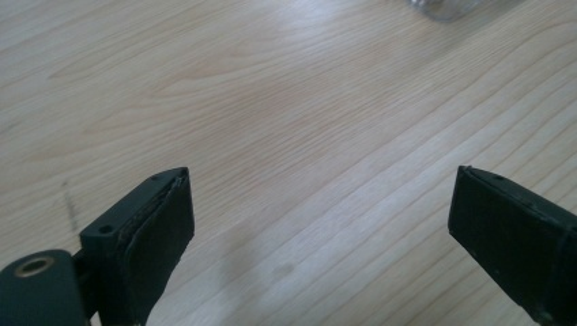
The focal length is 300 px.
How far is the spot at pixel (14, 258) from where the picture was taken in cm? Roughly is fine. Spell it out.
Fourteen centimetres.

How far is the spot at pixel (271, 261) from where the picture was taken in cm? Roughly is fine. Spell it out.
Thirteen centimetres.

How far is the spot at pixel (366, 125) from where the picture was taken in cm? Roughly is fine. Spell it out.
Sixteen centimetres.

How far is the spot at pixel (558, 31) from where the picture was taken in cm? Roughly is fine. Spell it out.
Seventeen centimetres.

